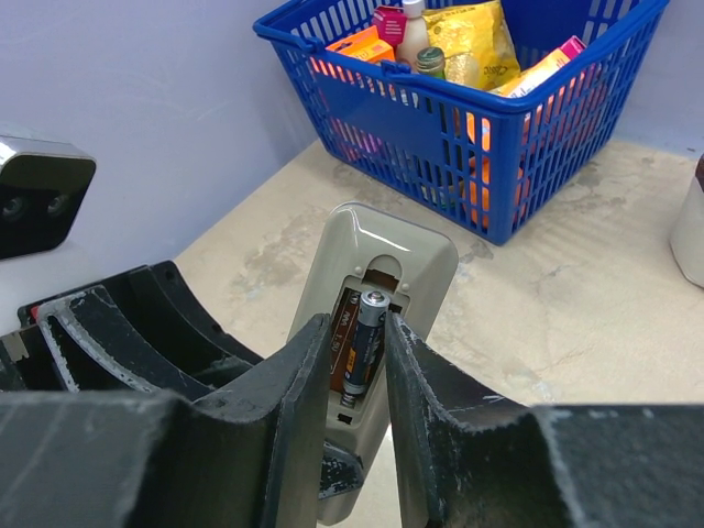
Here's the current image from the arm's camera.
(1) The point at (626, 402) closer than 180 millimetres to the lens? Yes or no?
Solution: no
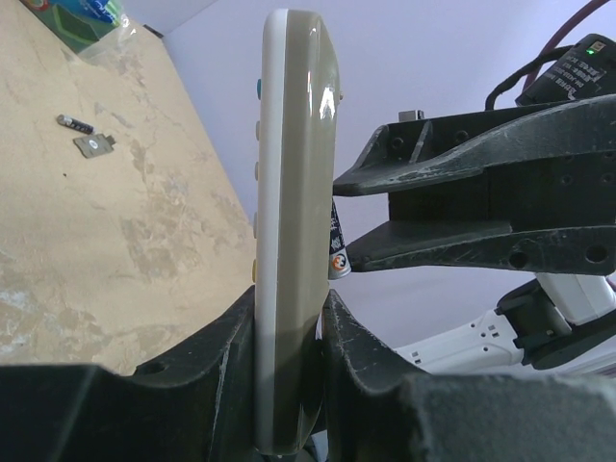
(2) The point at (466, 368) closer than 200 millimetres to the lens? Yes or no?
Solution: no
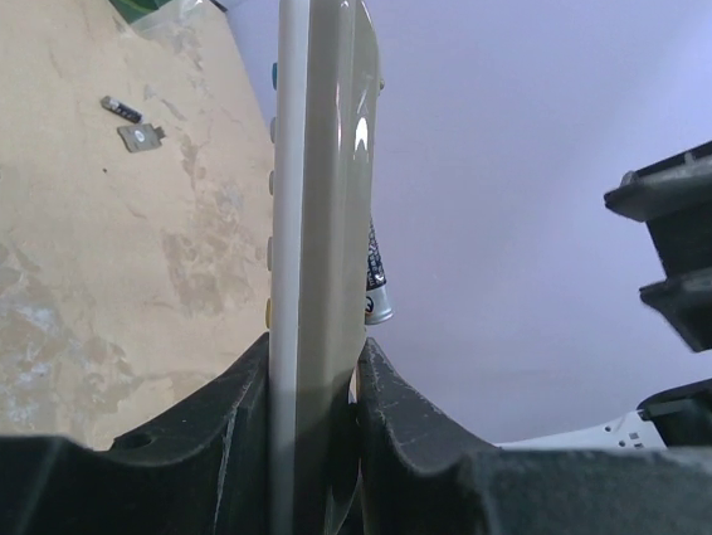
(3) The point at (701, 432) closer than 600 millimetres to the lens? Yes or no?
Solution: yes
